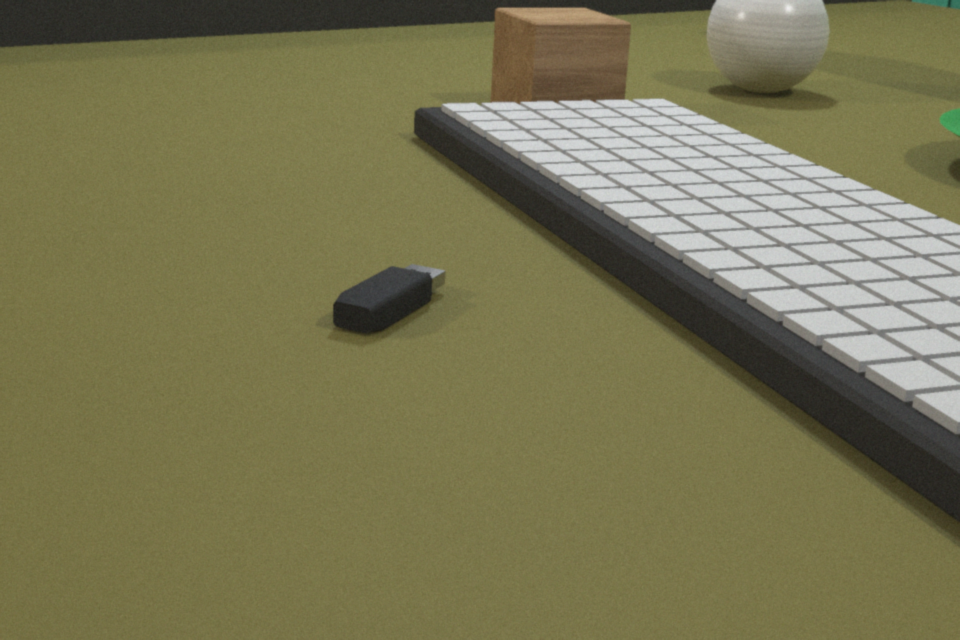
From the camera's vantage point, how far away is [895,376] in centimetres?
34.3

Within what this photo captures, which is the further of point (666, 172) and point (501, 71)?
point (501, 71)

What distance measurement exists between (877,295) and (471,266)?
0.13 metres

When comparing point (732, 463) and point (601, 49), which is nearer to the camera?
point (732, 463)

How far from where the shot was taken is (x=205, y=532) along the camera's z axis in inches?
11.32

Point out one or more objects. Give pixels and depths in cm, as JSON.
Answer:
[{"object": "plug", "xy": [386, 298], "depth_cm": 40.1}]

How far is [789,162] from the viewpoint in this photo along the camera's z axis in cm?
55.6

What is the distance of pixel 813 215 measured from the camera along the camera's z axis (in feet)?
1.58

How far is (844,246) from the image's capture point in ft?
1.48

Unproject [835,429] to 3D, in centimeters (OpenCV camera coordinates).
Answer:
(8.7, 2.7, 34.7)

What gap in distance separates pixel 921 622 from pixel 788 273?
165 millimetres

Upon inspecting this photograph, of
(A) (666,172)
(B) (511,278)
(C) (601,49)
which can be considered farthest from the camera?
(C) (601,49)

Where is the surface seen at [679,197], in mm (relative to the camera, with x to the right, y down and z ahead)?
(70, -43, 495)

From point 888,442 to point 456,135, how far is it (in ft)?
0.99

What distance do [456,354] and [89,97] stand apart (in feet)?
1.22

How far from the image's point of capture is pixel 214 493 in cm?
30.4

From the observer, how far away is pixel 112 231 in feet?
1.58

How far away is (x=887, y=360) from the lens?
35.4cm
